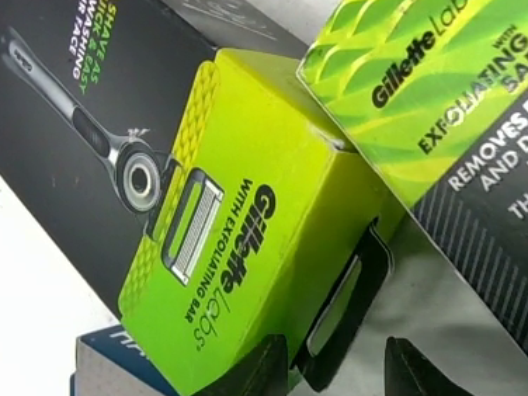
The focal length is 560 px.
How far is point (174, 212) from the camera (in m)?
0.16
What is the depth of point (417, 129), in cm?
11.0
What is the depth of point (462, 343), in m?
0.17
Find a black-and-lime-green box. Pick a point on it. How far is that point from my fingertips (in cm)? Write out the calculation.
Where the fingertips would meet: pixel (326, 341), depth ≈ 14.9 cm
Black-and-lime-green box: pixel (125, 91), depth ≈ 16.2 cm
Ahead = object depth - fingertip depth = 16.2 - 14.9 = 1.3 cm
Right of the fingertips ≈ -5.9 cm
Down from the fingertips ≈ -7.2 cm
Total distance = sqrt(ahead^2 + right^2 + down^2) = sqrt(1.3^2 + (-5.9)^2 + (-7.2)^2) = 9.4 cm
